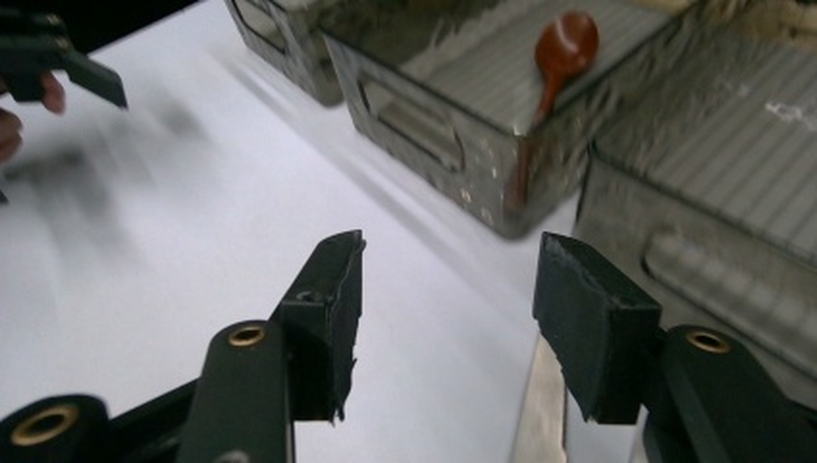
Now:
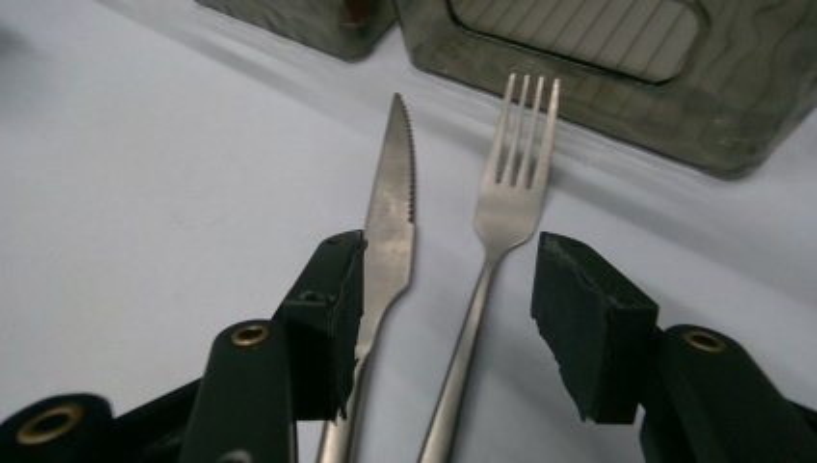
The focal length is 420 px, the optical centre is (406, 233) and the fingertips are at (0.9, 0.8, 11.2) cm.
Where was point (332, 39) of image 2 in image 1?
[494, 215]
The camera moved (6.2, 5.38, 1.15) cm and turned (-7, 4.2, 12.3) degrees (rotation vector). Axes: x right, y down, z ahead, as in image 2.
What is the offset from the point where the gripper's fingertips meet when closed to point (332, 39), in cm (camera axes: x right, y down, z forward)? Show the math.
In image 1: (494, 215)
Lens distortion: small
Corrected for the turn = (494, 215) rotated by (7, -4.2, -12.3) degrees = (452, 149)
Shift in x = 452 − 332 = 120 px
Pixels from centre = 452 − 406 = 46 px
Depth = (focal length × move right − pixels from centre × move ahead) ÷ shift = (420 × 6.2 − 46 × 1.15) ÷ 120 = (2604 − 52.9) ÷ 120 = 2551.1 ÷ 120 = 21.3 cm
Right of the camera = (x − centre x) × depth ÷ focal length = (332 − 406) × 21.3 ÷ 420 = -3.8 cm
Down from the camera = (y − centre y) × depth ÷ focal length = (39 − 233) × 21.3 ÷ 420 = -9.8 cm
Offset = (right, down, depth) − fingertips = (-3.8, -9.8, 21.3) − (0.9, 0.8, 11.2) = (-4.7, -10.6, 10.1) cm
Between the fingers? no
